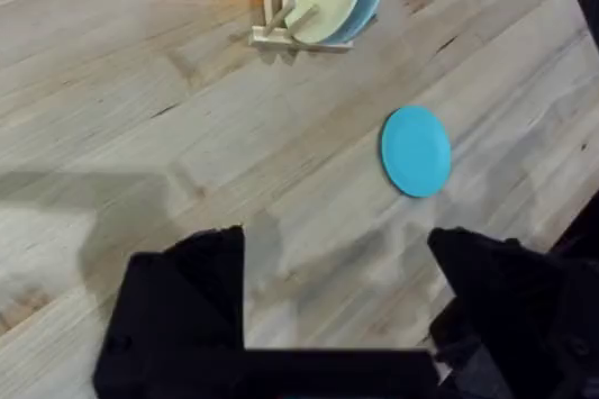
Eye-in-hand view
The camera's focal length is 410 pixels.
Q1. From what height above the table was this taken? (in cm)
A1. 38.0

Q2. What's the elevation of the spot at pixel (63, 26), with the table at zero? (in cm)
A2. 0.0

